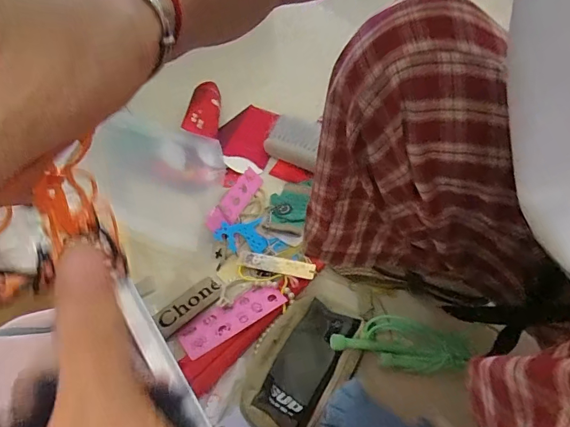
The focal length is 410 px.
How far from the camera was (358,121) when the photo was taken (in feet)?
1.168

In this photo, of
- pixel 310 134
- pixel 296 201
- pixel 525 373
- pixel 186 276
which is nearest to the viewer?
pixel 525 373

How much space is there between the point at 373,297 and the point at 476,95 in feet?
1.253

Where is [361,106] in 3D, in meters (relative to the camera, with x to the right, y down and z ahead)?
(0.059, -0.085, 0.338)

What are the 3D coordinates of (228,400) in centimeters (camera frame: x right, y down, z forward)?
(-7.2, 23.6, 51.6)

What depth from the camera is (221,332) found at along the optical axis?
574 mm

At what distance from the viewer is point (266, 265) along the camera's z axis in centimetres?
65.0

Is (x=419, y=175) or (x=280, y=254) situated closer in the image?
(x=419, y=175)

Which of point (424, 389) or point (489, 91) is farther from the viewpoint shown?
point (424, 389)

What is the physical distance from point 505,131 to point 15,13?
32.4 centimetres

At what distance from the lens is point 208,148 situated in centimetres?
77.7

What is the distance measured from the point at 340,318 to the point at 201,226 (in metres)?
0.260

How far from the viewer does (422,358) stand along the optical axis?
1.860 feet

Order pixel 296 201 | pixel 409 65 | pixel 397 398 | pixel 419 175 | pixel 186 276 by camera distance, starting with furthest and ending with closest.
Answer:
pixel 296 201, pixel 186 276, pixel 397 398, pixel 419 175, pixel 409 65

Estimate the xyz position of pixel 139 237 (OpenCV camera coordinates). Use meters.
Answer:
(-0.212, 0.035, 0.586)

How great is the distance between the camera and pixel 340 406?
0.507m

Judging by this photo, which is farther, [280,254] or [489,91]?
[280,254]

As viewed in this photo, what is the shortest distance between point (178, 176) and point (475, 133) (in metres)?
0.546

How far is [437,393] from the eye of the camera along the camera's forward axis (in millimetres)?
552

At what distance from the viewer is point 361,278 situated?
2.100 ft

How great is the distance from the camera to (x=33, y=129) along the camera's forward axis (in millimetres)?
111

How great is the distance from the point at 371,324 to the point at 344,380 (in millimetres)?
82

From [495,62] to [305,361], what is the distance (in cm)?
44.1
